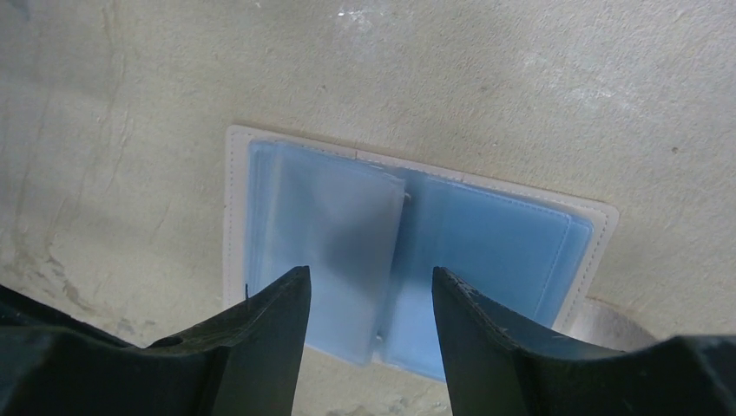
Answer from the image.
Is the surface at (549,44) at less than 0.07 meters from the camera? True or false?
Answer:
false
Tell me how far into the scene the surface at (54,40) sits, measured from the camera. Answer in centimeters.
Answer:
Along the camera's viewing axis, the surface at (54,40) is 17.0 centimeters out.
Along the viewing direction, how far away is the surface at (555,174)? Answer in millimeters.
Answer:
The surface at (555,174) is at a depth of 140 millimeters.
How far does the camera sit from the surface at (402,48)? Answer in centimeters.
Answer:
Relative to the camera, the surface at (402,48) sits at a depth of 13.7 centimeters.
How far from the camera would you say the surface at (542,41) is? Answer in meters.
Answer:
The z-distance from the camera to the surface at (542,41) is 0.126 meters.
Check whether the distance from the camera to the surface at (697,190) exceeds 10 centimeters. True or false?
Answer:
true
